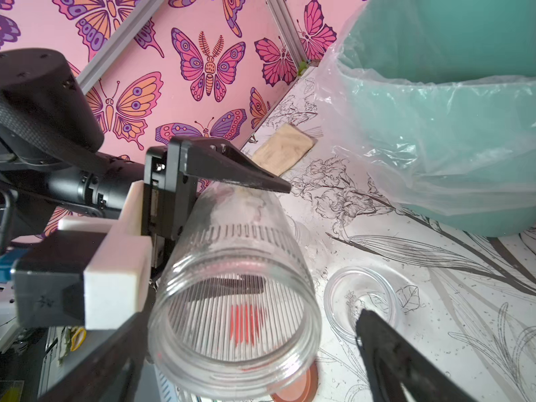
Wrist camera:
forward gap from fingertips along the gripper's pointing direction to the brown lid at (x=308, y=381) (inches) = 4.6
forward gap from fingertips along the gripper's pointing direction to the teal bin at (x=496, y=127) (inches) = 3.6
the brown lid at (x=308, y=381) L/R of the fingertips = right
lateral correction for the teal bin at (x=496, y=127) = right
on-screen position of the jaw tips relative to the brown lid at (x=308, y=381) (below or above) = above
